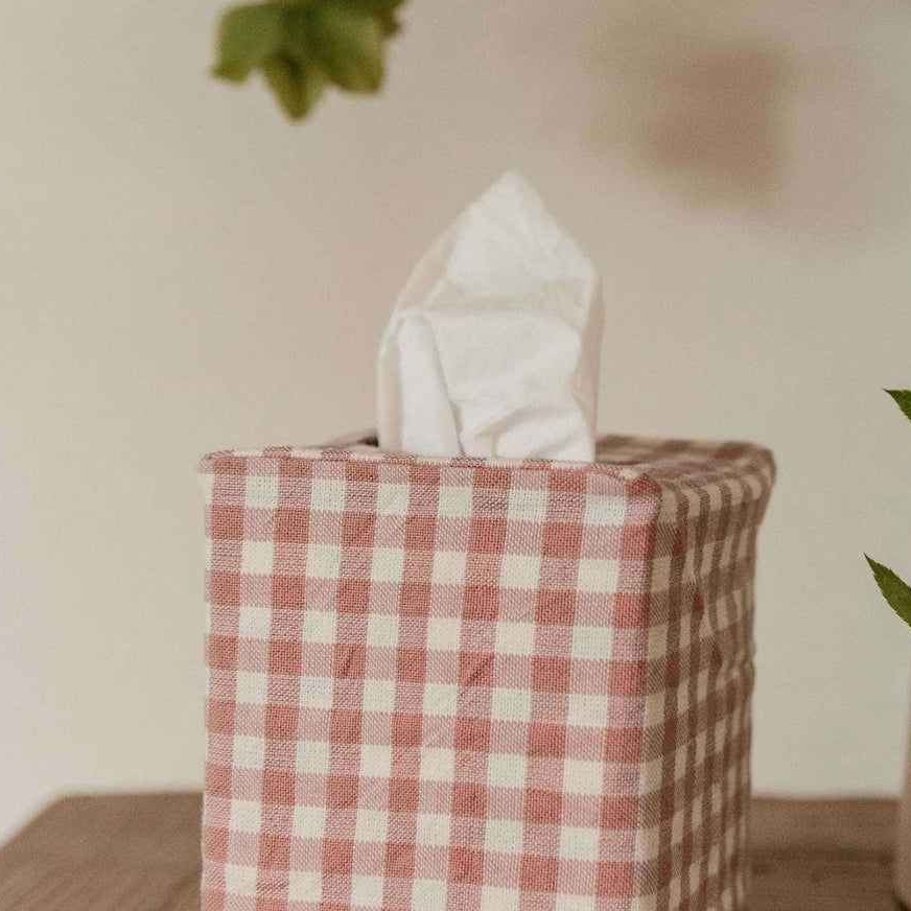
For a two-finger grasp, how wide is the white tissue at (494,339)? Reply in plain English.
Answer: My estimate is 0.051 m.
Taking depth into account, what's the distance between the white tissue at (494,339) and the pink gingham tissue box cover at (475,757)? Reply in plain English.
Answer: My estimate is 0.101 m.
distance from camera to the pink gingham tissue box cover at (475,757)? Reply in plain English.
Answer: It's about 0.584 m away.
